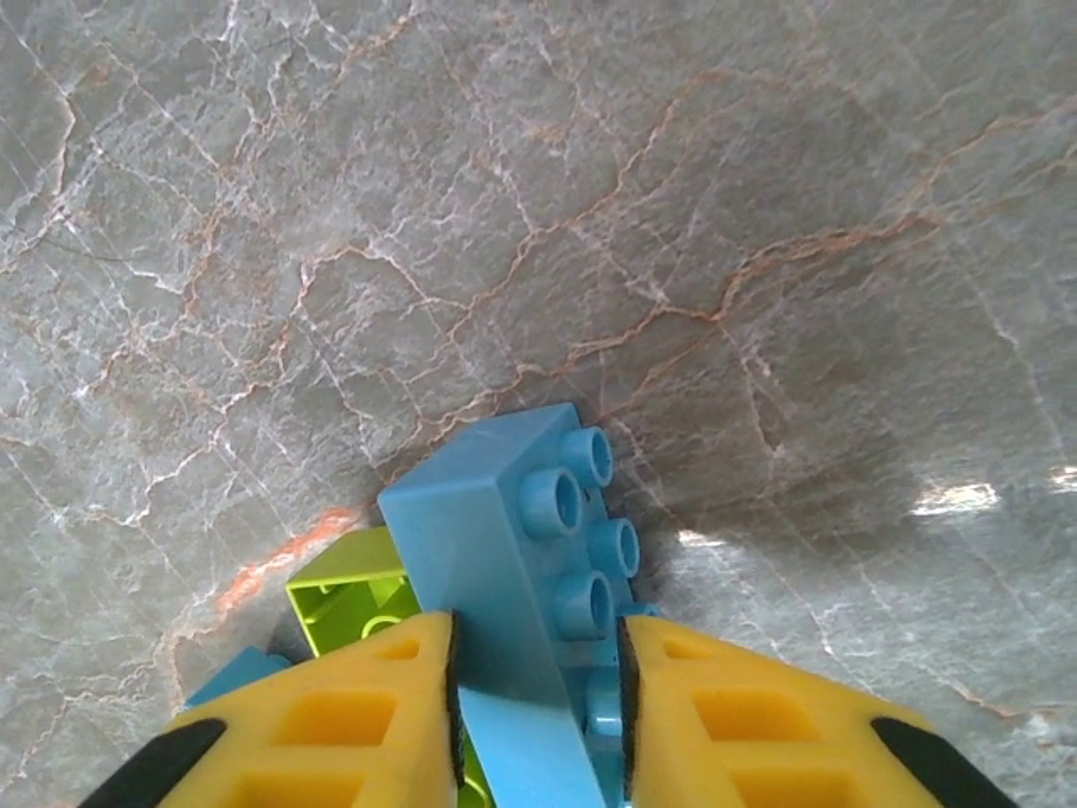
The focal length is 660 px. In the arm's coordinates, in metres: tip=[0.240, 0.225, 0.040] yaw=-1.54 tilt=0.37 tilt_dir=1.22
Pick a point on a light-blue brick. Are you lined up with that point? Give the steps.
Light-blue brick: pixel (507, 524)
Going straight down, the gripper lands at: (547, 646)
Error right in the picture ≈ -0.002 m
Error up in the picture ≈ 0.022 m
Picture right, in the arm's axes = (cos(yaw), sin(yaw)) = (cos(-1.54), sin(-1.54)) = (0.031, -1.000)
Picture up, in the arm's axes = (-sin(yaw), cos(yaw)) = (1.000, 0.031)
Move = error right · picture right + error up · picture up = -0.002 · (0.031, -1.000) + 0.022 · (1.000, 0.031) = (0.022, 0.003) m
Goal = tip + move = (0.240, 0.225) + (0.022, 0.003) = (0.262, 0.228) m
Distance to move = √(0.022² + 0.003²) = 0.022 m
Lined up (within 0.02 m)? 0.022 ≥ 0.02, so no
